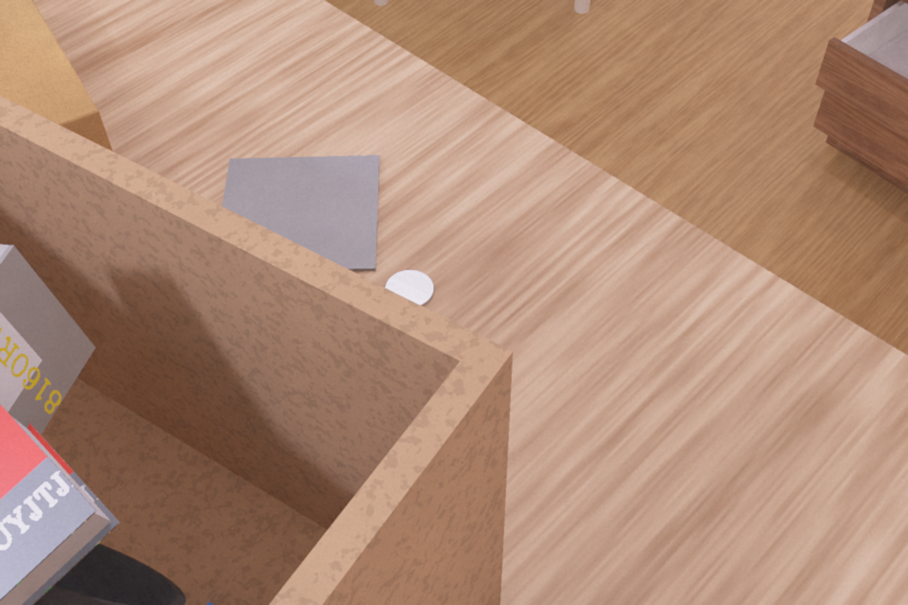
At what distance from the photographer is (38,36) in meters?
0.585

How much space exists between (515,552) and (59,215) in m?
0.219

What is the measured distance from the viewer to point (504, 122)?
23.83 inches

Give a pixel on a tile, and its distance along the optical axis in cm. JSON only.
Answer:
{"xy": [312, 202], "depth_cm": 56.5}

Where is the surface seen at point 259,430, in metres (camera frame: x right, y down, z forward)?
(-0.074, 0.049, 0.412)

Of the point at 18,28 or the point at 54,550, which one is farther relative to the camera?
the point at 18,28

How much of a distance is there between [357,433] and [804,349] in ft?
0.794

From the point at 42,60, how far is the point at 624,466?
36.8 cm

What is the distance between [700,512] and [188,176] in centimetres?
31.8

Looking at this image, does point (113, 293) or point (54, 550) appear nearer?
point (54, 550)

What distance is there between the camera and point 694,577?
0.434 meters

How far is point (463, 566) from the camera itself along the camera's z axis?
13.72 inches

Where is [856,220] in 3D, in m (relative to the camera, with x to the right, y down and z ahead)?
(0.627, -0.127, 1.688)

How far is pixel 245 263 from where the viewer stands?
324 millimetres

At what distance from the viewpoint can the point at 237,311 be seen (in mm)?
350

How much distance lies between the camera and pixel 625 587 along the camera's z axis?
43.1cm

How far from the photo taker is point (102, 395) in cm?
48.9

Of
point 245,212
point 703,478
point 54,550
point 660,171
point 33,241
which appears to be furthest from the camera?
point 660,171
